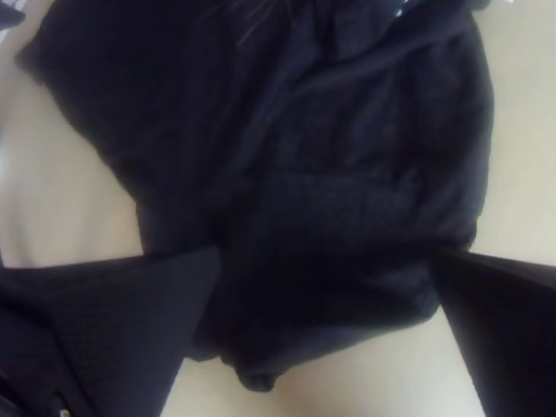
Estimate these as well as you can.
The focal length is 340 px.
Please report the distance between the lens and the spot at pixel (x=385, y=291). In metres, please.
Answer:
0.178
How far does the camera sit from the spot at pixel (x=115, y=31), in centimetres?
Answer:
31.1
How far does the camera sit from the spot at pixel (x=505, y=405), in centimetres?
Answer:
5.9
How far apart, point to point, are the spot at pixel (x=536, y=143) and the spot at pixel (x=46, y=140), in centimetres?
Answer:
47.0
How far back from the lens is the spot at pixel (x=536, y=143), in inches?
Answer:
6.4
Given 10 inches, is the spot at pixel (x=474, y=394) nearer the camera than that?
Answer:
yes
